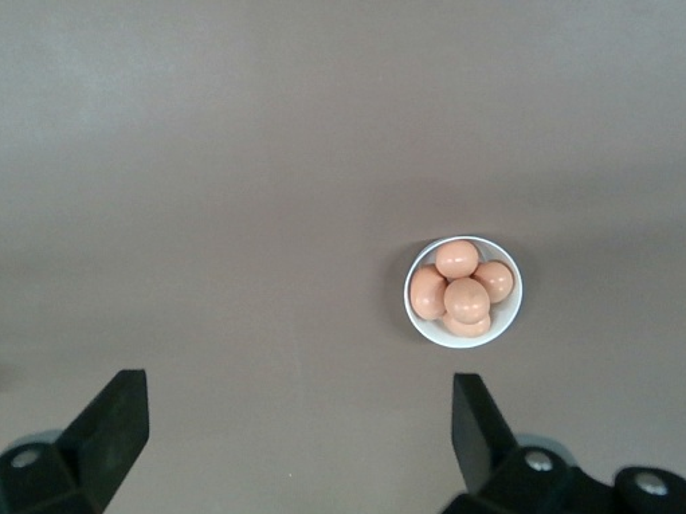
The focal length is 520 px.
[request] How far is the bowl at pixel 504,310 in front of your fingers, counting only the gripper's forward direction (inches)? Answer in a sentence.
[reply] Along the gripper's pointing direction, the bowl lies ahead of the fingertips by 14.0 inches.
[request] In which direction and by how much should the end effector translate sideways to align with the topmost egg at pixel 457,259 (inches)? Answer in a sentence.
[reply] The lateral move that lines the hand up with the topmost egg at pixel 457,259 is 5.1 inches to the right.
[request] how much left or right till im lined up with the brown egg at pixel 426,283
Measure in inches. Answer in a sentence.
[reply] The lateral shift required before the jaws line up with the brown egg at pixel 426,283 is 4.0 inches to the right.
[request] gripper has to go left to reach the bowl?
[reply] No.
[request] how far is the topmost egg at pixel 457,259 in front of gripper along the direction its pointing
Measure in inches. Answer in a sentence.
[reply] The gripper's remaining advance to be level with the topmost egg at pixel 457,259 is 13.5 inches.
